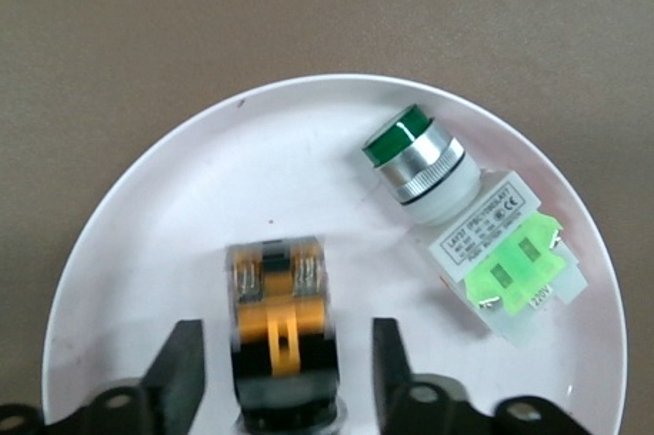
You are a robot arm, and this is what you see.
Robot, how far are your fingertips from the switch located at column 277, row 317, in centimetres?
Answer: 2.2 centimetres.
